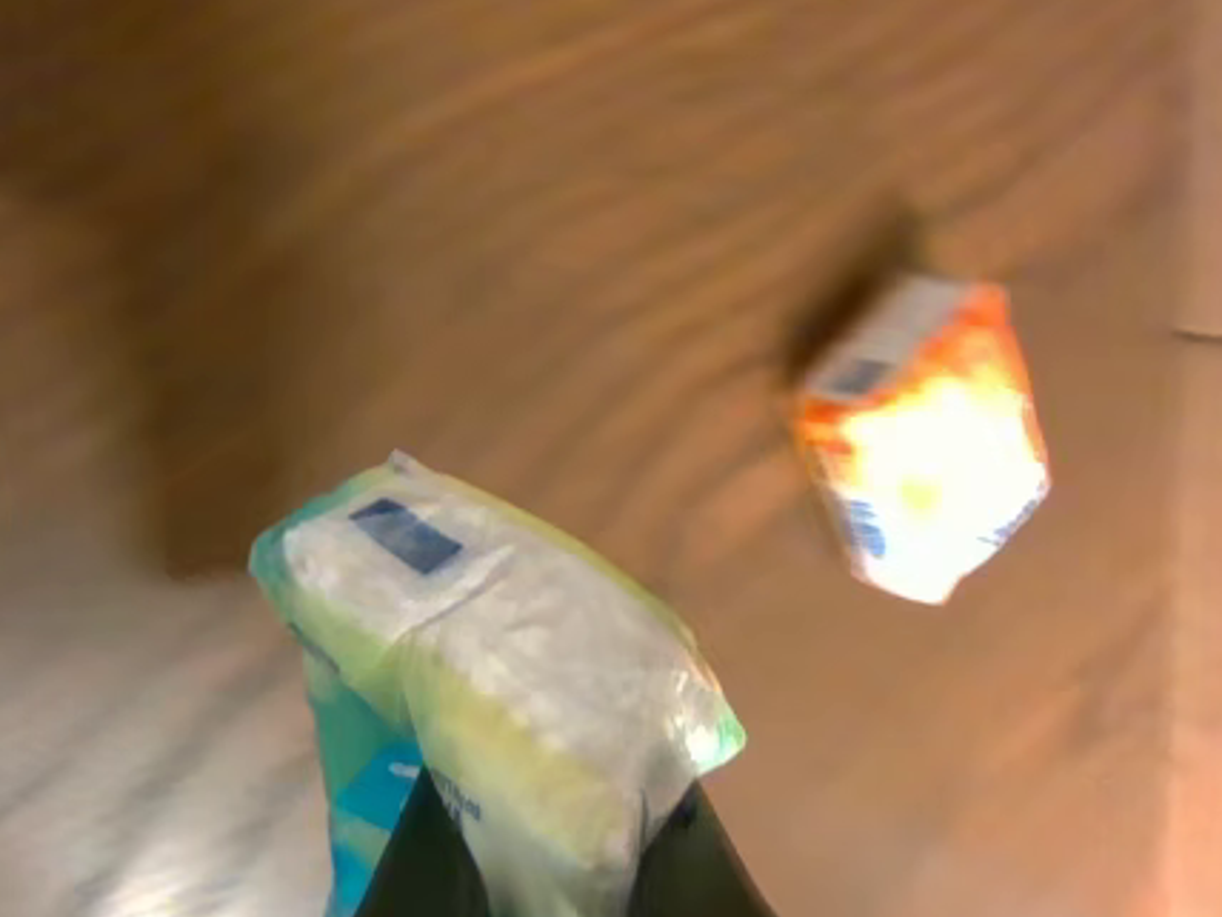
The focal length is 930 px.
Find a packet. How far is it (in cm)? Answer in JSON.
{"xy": [915, 421], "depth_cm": 22.8}
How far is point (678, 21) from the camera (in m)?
0.19
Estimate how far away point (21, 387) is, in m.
0.14
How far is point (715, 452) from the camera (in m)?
0.23
